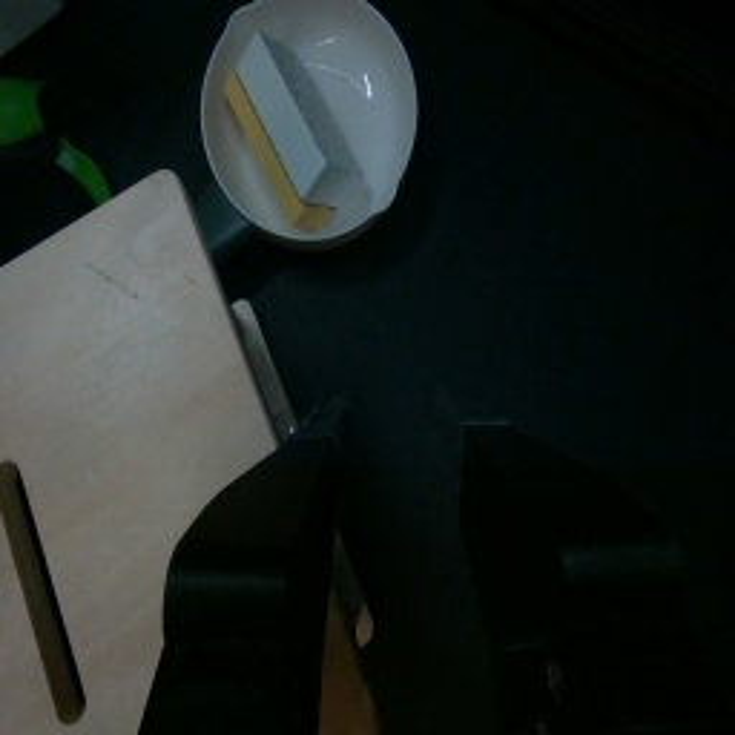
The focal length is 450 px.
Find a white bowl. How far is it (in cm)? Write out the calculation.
Pixel: (351, 53)
Endpoints: (202, 124), (414, 124)
Apparent span = 414 - 202 = 212 px
Real span ≈ 10.5 cm
Depth = focal length × real span / apparent span = 450 × 10.5 / 212 = 22.3 cm
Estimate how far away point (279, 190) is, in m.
0.224
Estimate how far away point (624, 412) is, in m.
0.235
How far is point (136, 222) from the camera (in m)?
0.142
